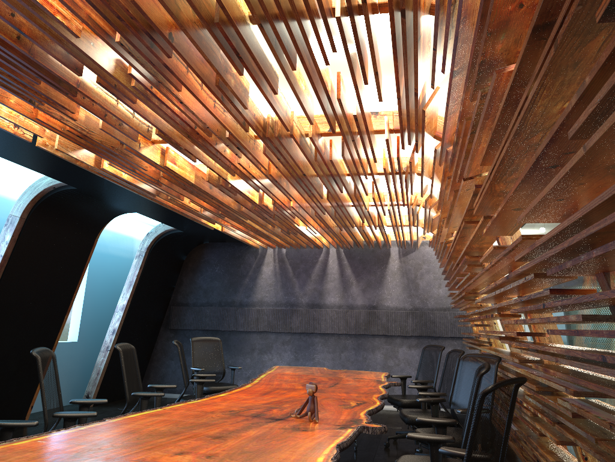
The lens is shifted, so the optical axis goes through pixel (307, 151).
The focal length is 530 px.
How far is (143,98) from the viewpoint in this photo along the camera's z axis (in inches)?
146

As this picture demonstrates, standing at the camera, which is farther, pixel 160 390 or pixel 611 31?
pixel 160 390

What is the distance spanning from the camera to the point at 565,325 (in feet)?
20.2

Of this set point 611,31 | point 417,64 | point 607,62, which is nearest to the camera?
point 607,62

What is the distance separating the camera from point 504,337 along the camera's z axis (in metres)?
4.54

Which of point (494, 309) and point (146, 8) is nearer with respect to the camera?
point (146, 8)

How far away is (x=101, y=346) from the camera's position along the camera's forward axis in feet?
33.8

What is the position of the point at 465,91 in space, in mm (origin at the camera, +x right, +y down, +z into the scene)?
(876, -332, 2917)

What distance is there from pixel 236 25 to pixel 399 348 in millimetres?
8631

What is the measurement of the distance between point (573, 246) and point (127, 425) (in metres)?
2.86

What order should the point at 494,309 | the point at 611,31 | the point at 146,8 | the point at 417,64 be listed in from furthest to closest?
the point at 494,309
the point at 417,64
the point at 146,8
the point at 611,31

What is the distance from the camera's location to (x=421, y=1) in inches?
100

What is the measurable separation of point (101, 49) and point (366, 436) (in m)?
6.41

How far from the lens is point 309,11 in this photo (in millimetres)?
2603

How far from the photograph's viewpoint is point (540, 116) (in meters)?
2.03

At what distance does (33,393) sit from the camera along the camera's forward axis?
7.60 m

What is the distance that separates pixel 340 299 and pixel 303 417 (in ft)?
22.2

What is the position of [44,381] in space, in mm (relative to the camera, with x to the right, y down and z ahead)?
(-1915, 1664, 3830)

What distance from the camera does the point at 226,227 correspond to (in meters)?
8.62

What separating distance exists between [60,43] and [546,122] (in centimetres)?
254

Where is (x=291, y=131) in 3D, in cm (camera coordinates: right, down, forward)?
(-13, -17, 431)

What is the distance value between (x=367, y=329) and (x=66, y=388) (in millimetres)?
5495
